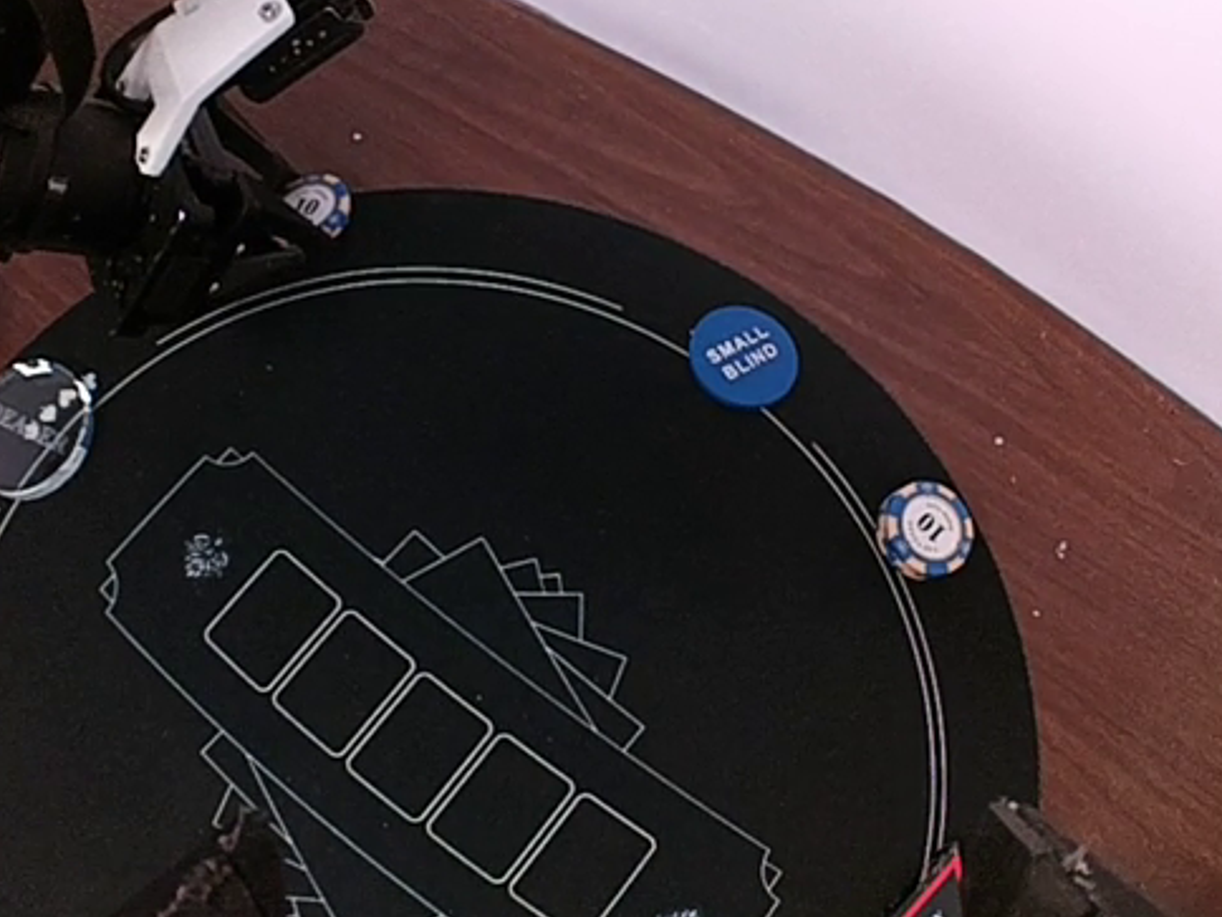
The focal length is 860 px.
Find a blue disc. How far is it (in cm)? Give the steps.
Position in the image: (741, 352)
Edges: (690, 357), (799, 357)
Size in pixels = 799 − 690 = 109 px
Physical size ≈ 4.8 cm
Distance from the camera = focal length × physical size ÷ size in pixels = 860 × 4.8 ÷ 109 = 37.9 cm
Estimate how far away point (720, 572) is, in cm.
32.4
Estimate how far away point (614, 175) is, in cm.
40.5
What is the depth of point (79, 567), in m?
0.283
